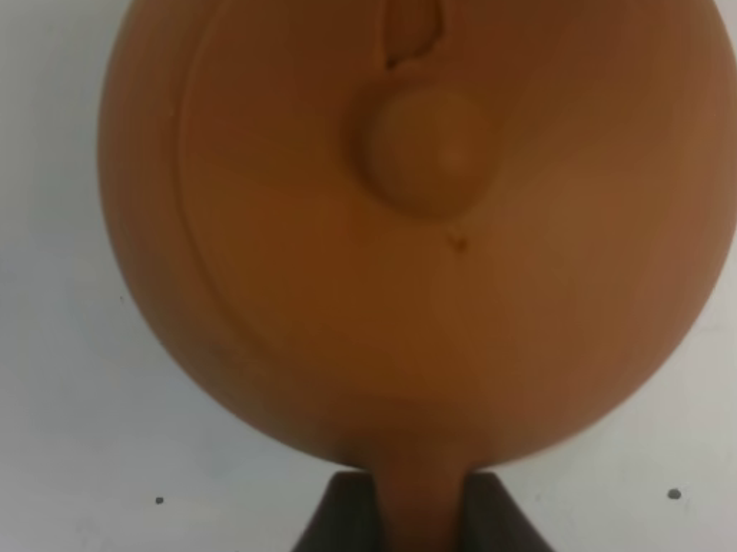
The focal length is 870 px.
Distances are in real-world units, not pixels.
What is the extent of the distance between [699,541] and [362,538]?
0.16m

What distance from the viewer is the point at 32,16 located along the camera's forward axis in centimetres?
22.1

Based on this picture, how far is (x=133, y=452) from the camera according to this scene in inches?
9.37

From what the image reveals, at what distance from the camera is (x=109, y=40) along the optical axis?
0.723ft

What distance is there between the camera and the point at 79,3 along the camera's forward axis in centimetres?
22.0

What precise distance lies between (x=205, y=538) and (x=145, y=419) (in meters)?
0.04

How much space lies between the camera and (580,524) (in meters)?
0.23

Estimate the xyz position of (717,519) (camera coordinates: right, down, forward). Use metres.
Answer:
(0.092, 0.064, 0.227)

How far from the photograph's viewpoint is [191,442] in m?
0.24

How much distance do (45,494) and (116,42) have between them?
12.3 centimetres

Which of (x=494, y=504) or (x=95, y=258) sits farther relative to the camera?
(x=95, y=258)

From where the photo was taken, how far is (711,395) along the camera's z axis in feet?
0.73

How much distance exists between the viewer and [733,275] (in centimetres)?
21.6

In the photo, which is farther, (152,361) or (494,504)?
(152,361)

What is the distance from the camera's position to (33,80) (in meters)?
0.22

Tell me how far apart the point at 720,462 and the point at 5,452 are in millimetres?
191

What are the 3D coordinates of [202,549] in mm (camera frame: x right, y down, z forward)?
(-45, 75, 241)

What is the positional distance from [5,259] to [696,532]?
195 mm

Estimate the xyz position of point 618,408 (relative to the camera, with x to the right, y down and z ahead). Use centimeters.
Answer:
(6.5, 3.5, 22.5)

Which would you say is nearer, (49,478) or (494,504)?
(494,504)

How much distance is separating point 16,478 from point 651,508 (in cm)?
17.1
